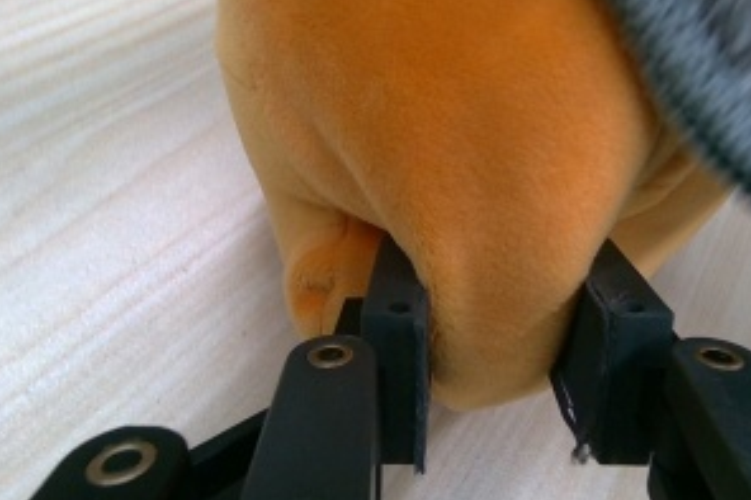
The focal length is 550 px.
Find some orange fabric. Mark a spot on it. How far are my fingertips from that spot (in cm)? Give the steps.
Where the fingertips would meet: pixel (491, 280), depth ≈ 11.4 cm
Orange fabric: pixel (450, 123), depth ≈ 7.1 cm
Ahead = object depth - fingertip depth = 7.1 - 11.4 = -4.3 cm
Right of the fingertips ≈ -0.9 cm
Down from the fingertips ≈ -2.3 cm
Straight-line distance = √(ahead² + right² + down²) = √((-4.3)² + (-0.9)² + (-2.3)²) = 5.0 cm
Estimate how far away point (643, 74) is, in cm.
8.1
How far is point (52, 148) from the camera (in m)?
0.14
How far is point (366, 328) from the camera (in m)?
0.07
